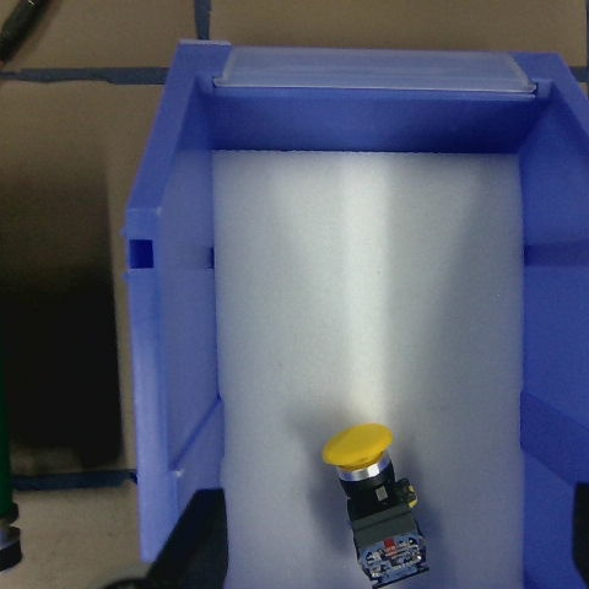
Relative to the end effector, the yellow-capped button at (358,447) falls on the left.
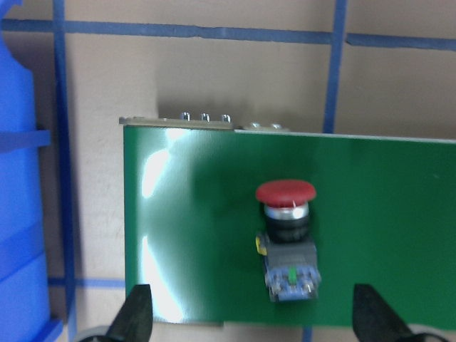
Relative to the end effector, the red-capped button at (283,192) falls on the right.
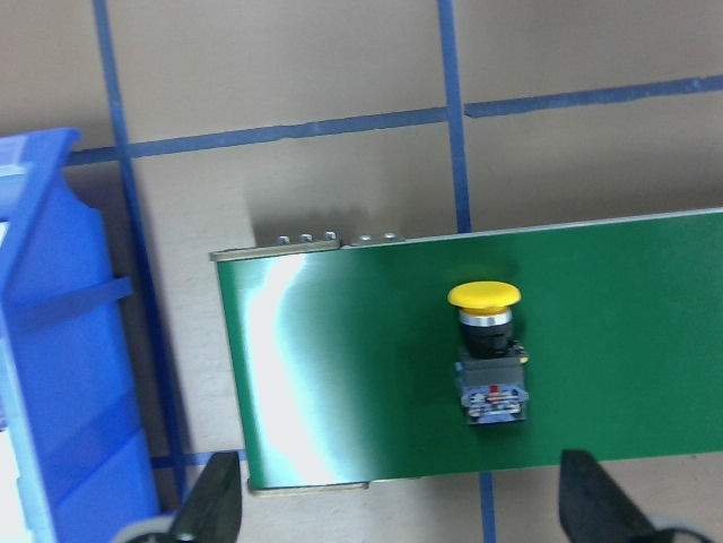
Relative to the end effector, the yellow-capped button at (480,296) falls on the right.
